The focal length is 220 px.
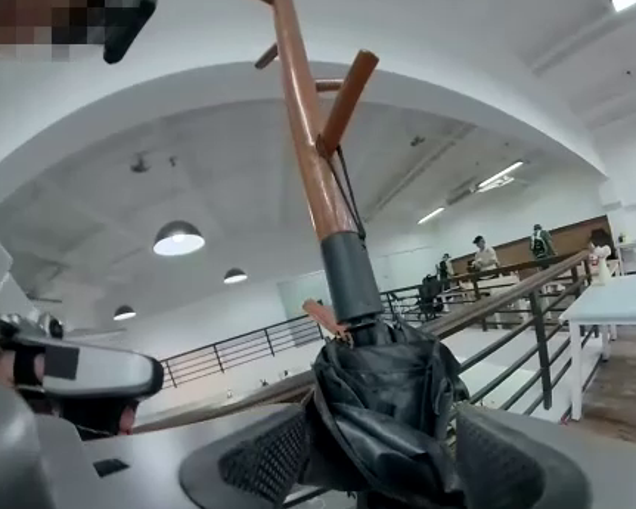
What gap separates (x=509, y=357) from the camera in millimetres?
2198

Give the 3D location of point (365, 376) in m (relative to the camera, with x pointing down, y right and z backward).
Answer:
(0.062, 0.022, -0.100)

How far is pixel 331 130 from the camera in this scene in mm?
189

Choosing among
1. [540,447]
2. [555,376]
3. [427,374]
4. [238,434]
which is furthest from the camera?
[555,376]

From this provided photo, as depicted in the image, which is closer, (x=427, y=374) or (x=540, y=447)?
(x=540, y=447)

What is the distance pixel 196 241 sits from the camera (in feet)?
8.23

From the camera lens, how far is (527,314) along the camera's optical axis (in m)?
2.11

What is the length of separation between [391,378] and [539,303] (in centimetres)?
149.3

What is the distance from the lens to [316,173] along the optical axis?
194 mm

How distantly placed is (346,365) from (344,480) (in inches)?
2.69

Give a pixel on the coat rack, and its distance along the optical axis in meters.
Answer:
(307, 137), 0.201 meters

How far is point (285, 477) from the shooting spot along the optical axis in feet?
0.24

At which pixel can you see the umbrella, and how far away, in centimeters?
(387,403), 9.4 centimeters

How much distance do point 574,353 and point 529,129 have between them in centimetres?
206.4

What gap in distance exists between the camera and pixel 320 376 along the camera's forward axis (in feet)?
0.38

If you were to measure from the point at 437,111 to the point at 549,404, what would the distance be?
2.24 metres

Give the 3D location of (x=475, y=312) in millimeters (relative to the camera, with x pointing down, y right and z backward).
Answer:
(236, 685, -790)

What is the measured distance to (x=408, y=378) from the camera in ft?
0.34

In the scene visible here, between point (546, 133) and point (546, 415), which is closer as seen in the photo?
point (546, 415)
